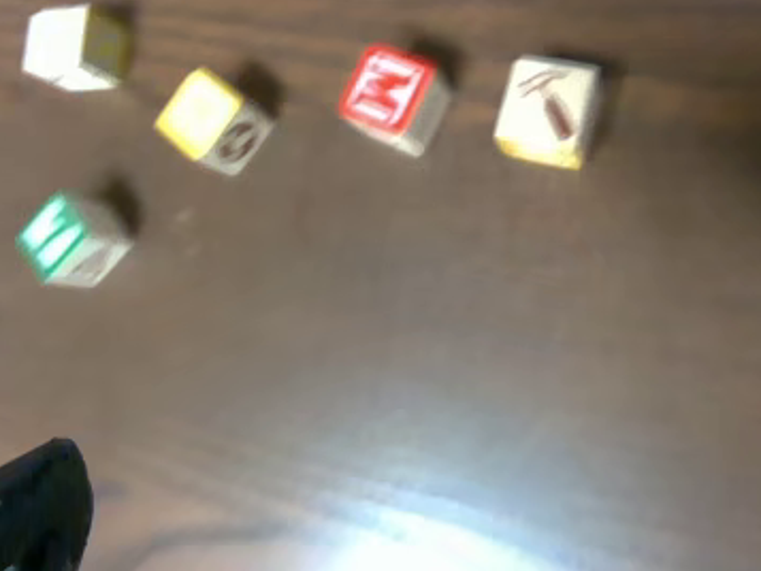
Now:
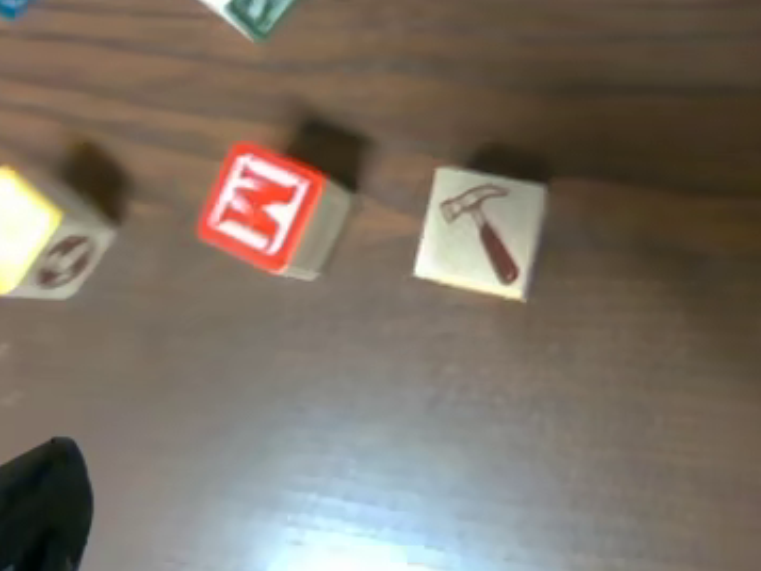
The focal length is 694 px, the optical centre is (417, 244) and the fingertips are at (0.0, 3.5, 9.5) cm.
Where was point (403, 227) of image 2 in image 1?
[487, 116]
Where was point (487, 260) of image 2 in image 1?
[549, 124]
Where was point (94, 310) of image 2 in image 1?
[256, 181]
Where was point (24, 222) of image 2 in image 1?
[215, 105]
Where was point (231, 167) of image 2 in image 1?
[363, 65]
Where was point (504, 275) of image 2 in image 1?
[561, 135]
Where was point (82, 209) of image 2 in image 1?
[251, 106]
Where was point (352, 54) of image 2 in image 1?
out of view
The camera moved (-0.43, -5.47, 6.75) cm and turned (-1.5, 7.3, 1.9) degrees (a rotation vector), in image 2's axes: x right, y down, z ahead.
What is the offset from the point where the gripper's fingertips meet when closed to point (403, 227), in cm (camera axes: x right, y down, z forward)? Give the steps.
Match in image 1: (487, 116)
Lens distortion: small
Corrected for the turn = (487, 116) rotated by (1.5, -7.3, -1.9) degrees = (394, 97)
Parallax in y = 97 - 227 = -130 px
Pixels from centre = 97 - 244 = -147 px
Depth = (focal length * move down - pixels from centre * move ahead) / parallax = (694 * (-5.47) - (-147) * 6.75) / (-130) = (-3796.18 - (-992.25)) / (-130) = -2803.93 / (-130) = 21.6 cm
Right of the camera = (x - centre x) * depth / focal length = (403 - 417) * 21.6 / 694 = -0.4 cm
Down from the camera = (y - centre y) * depth / focal length = (227 - 244) * 21.6 / 694 = -0.5 cm
From the fingertips = (right, down, depth) - fingertips = (-0.4, -0.5, 21.6) - (0.0, 3.5, 9.5) = (-0.4, -4.0, 12.1) cm
Between the fingers? no
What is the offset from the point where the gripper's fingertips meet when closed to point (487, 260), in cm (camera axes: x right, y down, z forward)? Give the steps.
Match in image 1: (549, 124)
Lens distortion: small
Corrected for the turn = (549, 124) rotated by (1.5, -7.3, -1.9) degrees = (455, 104)
Parallax in y = 104 - 260 = -156 px
Pixels from centre = 104 - 244 = -140 px
Depth = (focal length * move down - pixels from centre * move ahead) / parallax = (694 * (-5.47) - (-140) * 6.75) / (-156) = (-3796.18 - (-945)) / (-156) = -2851.18 / (-156) = 18.3 cm
Right of the camera = (x - centre x) * depth / focal length = (487 - 417) * 18.3 / 694 = 1.8 cm
Down from the camera = (y - centre y) * depth / focal length = (260 - 244) * 18.3 / 694 = 0.4 cm
From the fingertips = (right, down, depth) - fingertips = (1.8, 0.4, 18.3) - (0.0, 3.5, 9.5) = (1.8, -3.1, 8.8) cm
Between the fingers? no
